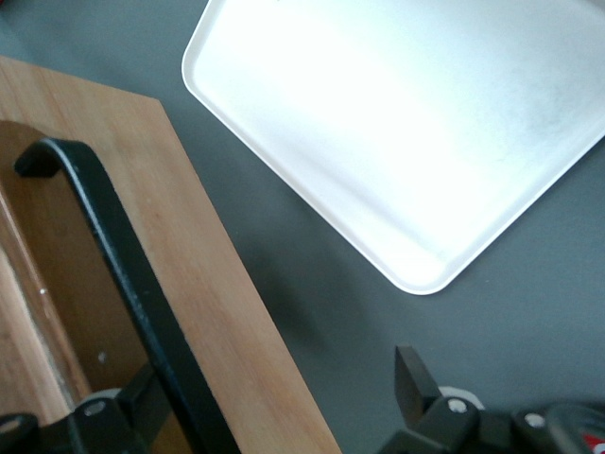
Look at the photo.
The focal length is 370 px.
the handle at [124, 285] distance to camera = 12.2 centimetres
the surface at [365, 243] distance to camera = 36.8 centimetres
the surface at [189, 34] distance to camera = 42.3 centimetres
